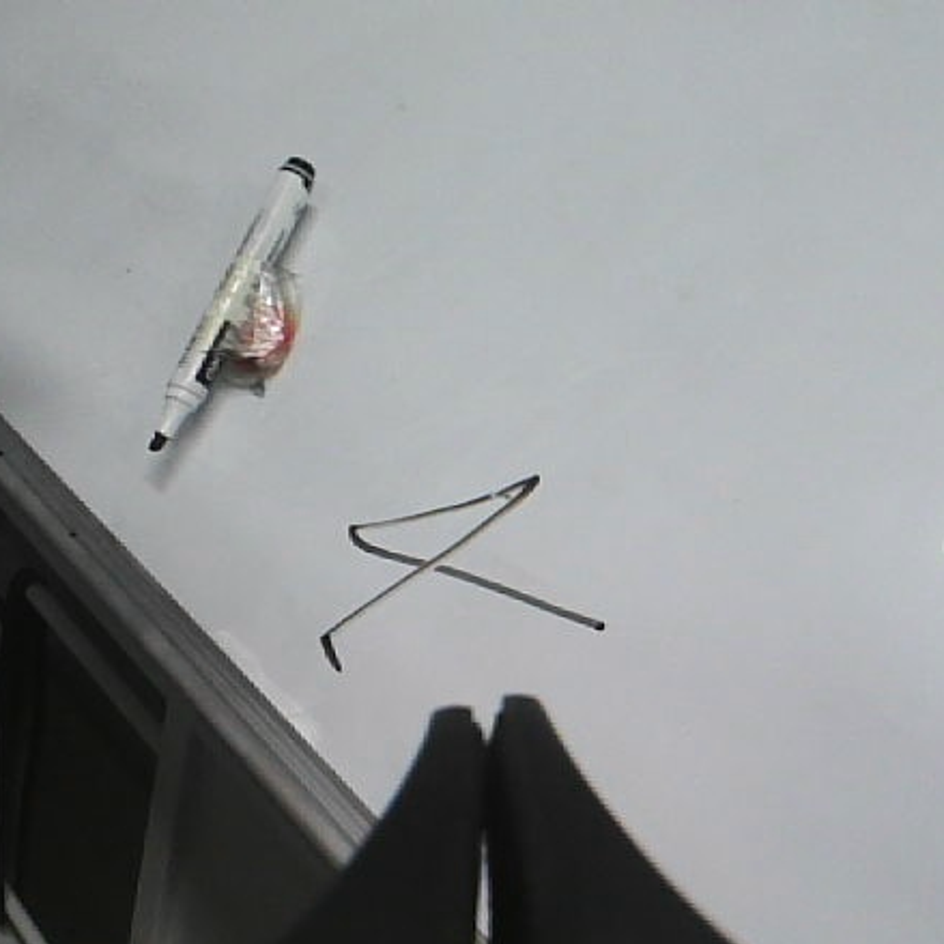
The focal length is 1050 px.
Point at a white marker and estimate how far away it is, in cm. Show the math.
Pixel: (284, 205)
Edges: (156, 450), (306, 162)
Size in the image = √((306 - 156)² + (450 - 162)²) = 325 px
Actual size ≈ 13.9 cm
Distance from the camera = focal length × actual size / size in the image = 1050 × 13.9 / 325 = 44.9 cm
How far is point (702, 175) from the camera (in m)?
0.41
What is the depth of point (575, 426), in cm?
37.6
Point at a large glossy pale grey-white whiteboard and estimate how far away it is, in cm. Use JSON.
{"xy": [757, 274], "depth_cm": 38.1}
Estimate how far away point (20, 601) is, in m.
0.54
